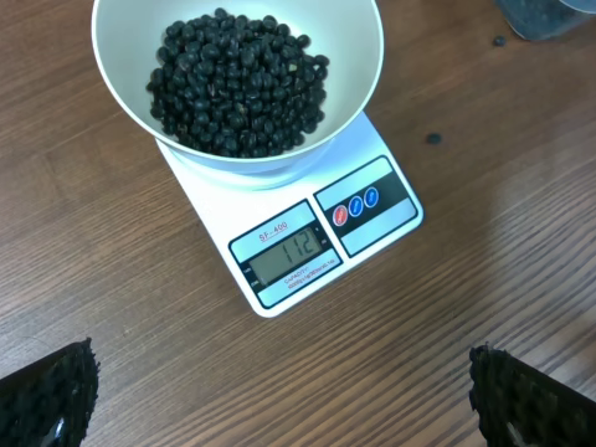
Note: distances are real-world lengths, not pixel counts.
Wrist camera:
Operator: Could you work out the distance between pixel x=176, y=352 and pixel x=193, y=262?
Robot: The Euclidean distance from pixel x=176, y=352 to pixel x=193, y=262 measures 65 millimeters.
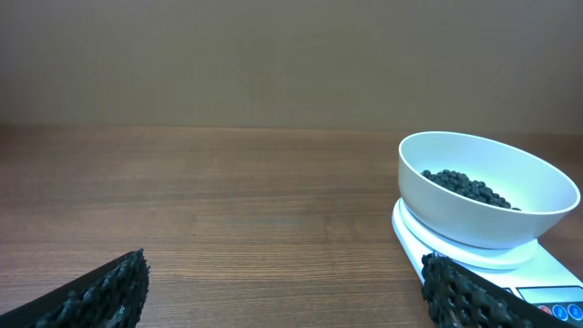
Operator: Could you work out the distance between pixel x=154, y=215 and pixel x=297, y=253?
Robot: The Euclidean distance from pixel x=154, y=215 to pixel x=297, y=253 measures 185 millimeters.
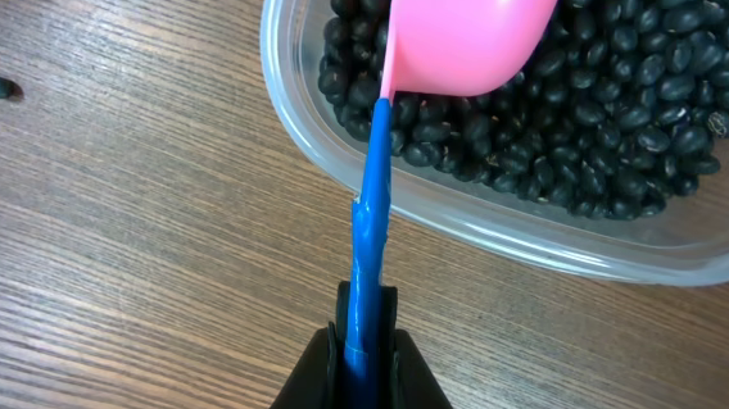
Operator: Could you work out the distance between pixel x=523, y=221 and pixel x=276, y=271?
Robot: The Euclidean distance from pixel x=523, y=221 to pixel x=276, y=271 measures 117 millimeters.
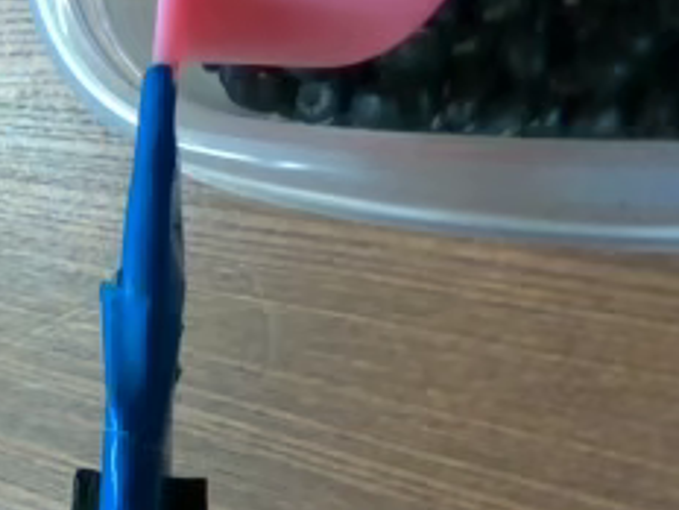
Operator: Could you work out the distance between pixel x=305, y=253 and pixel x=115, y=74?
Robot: The Euclidean distance from pixel x=305, y=253 to pixel x=115, y=74 measures 77 millimeters.
